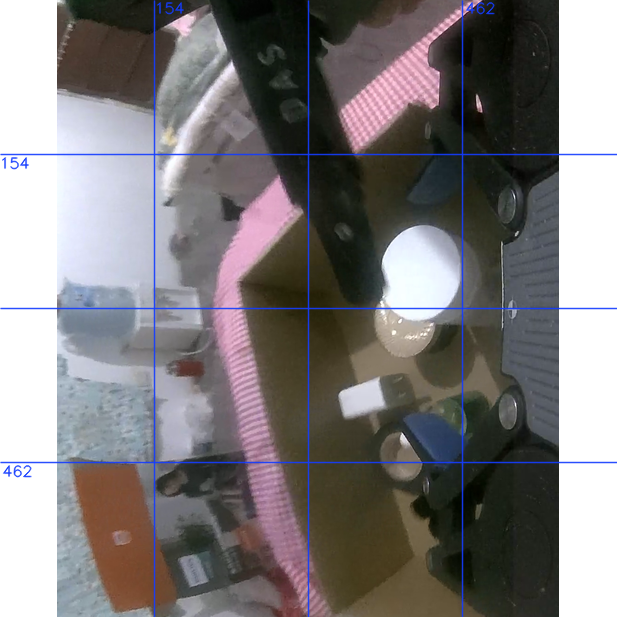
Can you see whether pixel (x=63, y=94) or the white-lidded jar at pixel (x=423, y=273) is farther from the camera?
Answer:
pixel (x=63, y=94)
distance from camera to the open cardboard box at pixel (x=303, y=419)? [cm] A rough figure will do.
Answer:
27
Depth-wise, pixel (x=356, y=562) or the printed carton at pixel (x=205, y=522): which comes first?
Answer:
pixel (x=356, y=562)
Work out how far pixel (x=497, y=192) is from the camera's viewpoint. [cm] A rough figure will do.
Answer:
6
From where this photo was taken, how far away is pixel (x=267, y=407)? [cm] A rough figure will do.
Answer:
26
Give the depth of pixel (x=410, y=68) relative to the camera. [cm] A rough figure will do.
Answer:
30
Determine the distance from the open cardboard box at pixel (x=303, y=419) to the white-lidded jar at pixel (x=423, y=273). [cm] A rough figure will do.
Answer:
16
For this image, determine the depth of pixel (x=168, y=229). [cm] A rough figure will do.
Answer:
205
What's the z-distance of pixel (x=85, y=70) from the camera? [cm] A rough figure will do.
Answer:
185
